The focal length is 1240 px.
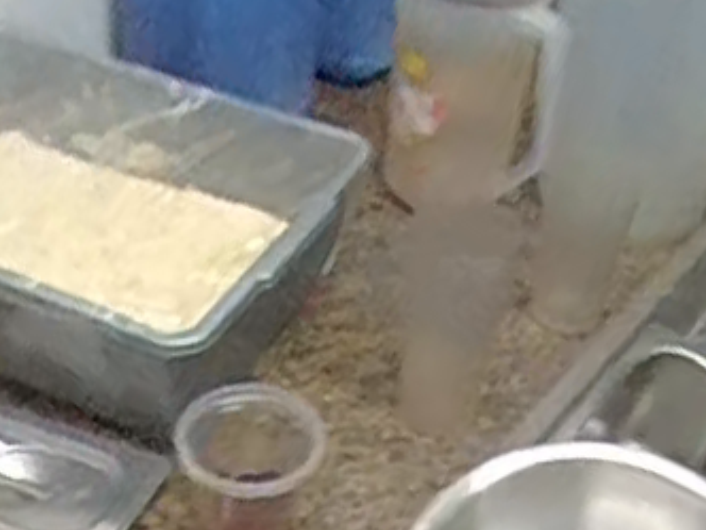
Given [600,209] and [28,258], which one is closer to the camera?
[28,258]

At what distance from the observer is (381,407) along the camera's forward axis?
0.930m

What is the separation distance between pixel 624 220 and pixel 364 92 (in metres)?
0.266

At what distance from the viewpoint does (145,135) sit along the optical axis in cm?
107.3

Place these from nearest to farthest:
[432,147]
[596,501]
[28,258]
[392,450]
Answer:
1. [596,501]
2. [392,450]
3. [28,258]
4. [432,147]

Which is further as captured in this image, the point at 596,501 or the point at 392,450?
the point at 392,450

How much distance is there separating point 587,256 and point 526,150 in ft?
0.375

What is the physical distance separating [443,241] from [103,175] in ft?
0.994

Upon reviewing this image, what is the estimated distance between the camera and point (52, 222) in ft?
3.455

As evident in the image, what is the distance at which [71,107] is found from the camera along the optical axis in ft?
3.590

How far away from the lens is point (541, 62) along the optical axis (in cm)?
104.3

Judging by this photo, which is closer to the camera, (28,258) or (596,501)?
(596,501)

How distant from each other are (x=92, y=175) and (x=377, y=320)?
295mm

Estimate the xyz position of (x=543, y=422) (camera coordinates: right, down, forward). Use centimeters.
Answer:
(14.6, 12.0, 94.3)

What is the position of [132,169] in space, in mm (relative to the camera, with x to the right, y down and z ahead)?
(-192, -83, 1096)

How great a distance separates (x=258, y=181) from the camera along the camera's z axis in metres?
1.036

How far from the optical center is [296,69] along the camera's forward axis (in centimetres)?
115.4

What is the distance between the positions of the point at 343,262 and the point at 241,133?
0.443 ft

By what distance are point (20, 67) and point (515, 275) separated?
1.513ft

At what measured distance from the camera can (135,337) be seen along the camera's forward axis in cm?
80.1

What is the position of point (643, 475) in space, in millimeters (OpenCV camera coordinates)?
(163, 118, 688)

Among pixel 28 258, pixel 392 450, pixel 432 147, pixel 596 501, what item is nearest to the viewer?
pixel 596 501

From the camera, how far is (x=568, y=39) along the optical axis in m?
1.012
